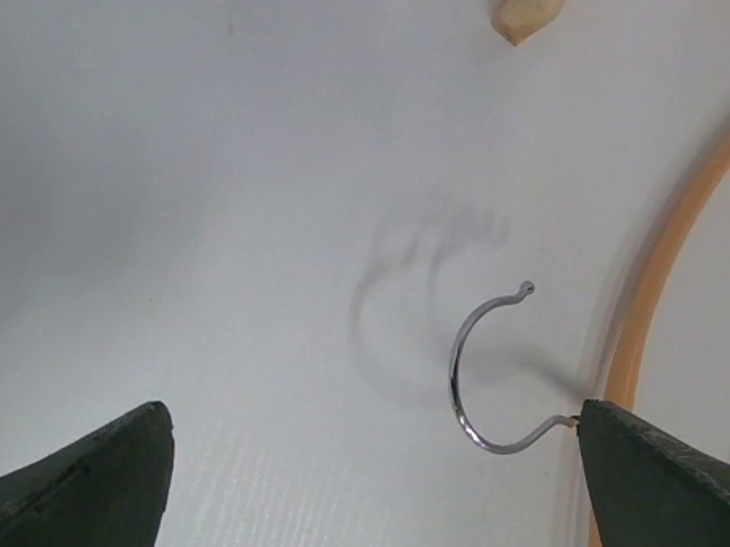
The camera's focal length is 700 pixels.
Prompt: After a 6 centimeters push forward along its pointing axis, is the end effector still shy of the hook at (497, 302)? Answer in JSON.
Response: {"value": true}

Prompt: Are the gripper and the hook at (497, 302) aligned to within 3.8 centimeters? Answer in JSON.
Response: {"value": false}

